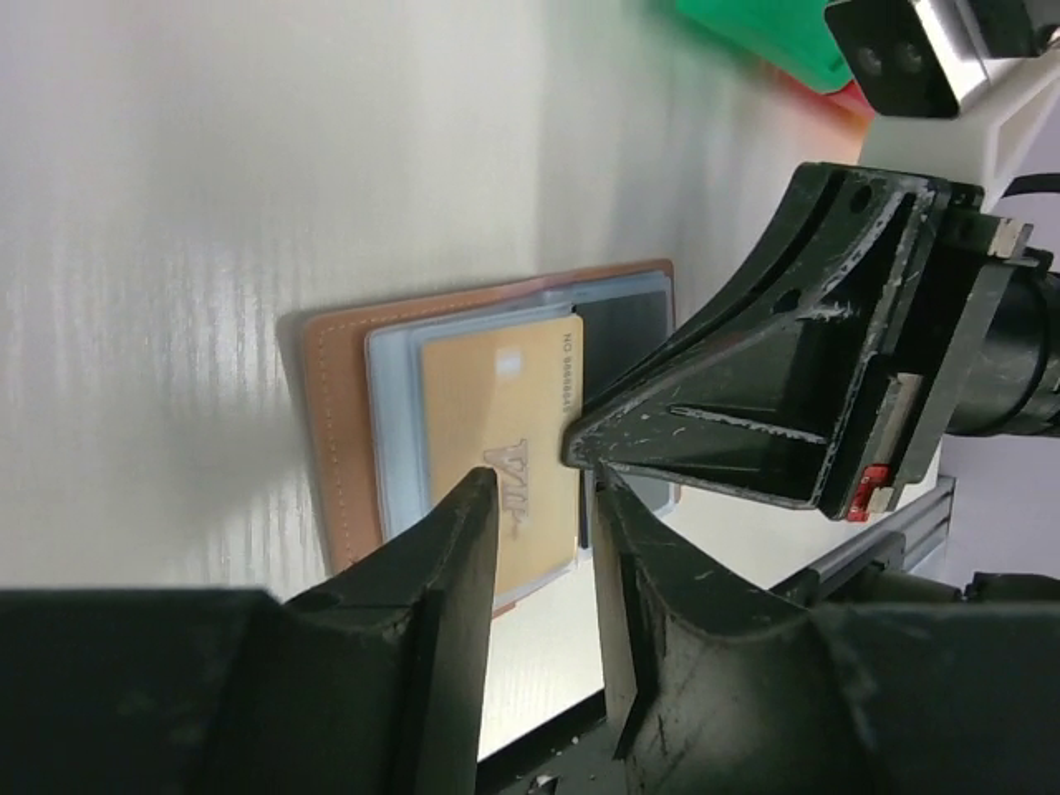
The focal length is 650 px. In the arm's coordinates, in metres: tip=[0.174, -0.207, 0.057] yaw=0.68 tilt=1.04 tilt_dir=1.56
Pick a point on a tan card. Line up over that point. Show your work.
Tan card: pixel (502, 390)
Where the gripper would land: (437, 455)
Offset right in the image ≈ 0.021 m
Offset up in the image ≈ 0.016 m
Image right, in the arm's axes = (cos(yaw), sin(yaw)) = (cos(0.68), sin(0.68)) = (0.778, 0.629)
Image up, in the arm's axes = (-sin(yaw), cos(yaw)) = (-0.629, 0.778)
Move = offset right × image right + offset up × image up = 0.021 × (0.778, 0.629) + 0.016 × (-0.629, 0.778) = (0.006, 0.026) m
Target = tip + move = (0.174, -0.207) + (0.006, 0.026) = (0.180, -0.181) m
Length of the move = √(0.006² + 0.026²) = 0.027 m
Already lined up (within 0.02 m)? 0.027 ≥ 0.02, so no
